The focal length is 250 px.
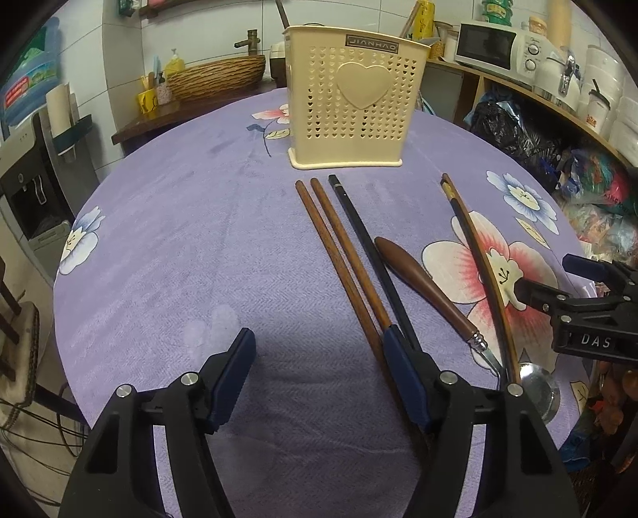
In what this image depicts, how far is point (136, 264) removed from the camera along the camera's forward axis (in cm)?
15.3

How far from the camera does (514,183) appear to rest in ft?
0.943

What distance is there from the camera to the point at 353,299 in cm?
14.4

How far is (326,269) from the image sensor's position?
0.520 feet

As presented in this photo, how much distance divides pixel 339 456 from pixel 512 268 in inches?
7.87

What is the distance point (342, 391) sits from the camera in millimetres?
110

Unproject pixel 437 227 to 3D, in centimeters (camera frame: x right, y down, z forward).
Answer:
(10.2, -3.5, 19.4)

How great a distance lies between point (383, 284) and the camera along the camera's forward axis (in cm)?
15.1

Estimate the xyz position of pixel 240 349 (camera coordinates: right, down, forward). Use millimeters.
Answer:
(-33, 34, 94)

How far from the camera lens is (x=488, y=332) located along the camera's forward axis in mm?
130

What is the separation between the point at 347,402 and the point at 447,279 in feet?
0.359

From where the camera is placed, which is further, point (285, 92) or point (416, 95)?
point (285, 92)

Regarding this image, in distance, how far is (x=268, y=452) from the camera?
8.7 centimetres

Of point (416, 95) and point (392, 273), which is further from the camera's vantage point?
point (416, 95)

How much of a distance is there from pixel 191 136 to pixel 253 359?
393mm

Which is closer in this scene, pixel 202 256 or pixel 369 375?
pixel 369 375

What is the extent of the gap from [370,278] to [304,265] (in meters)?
0.044

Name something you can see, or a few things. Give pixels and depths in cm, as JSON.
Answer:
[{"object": "cream perforated utensil holder", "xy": [355, 108], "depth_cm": 20.1}, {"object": "black chopstick", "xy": [371, 255], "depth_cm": 16.6}, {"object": "purple floral cloth", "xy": [168, 247], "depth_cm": 16.6}, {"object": "brown handle", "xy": [423, 287], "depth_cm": 14.3}]
